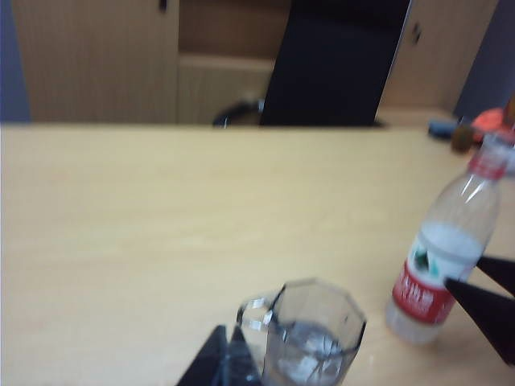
Quick check: fingertips to the bottle @ column 456, row 228, along the approach axis, how far? Report lengths in centimeters. Tell me briefly.
Answer: About 23.6 cm.
Find the left/right offset of the bottle @ column 456, row 228 relative to the tips of the gripper. Report lengths in centimeters. Tell me briefly.
Answer: Best guess: 19.5 cm to the right.
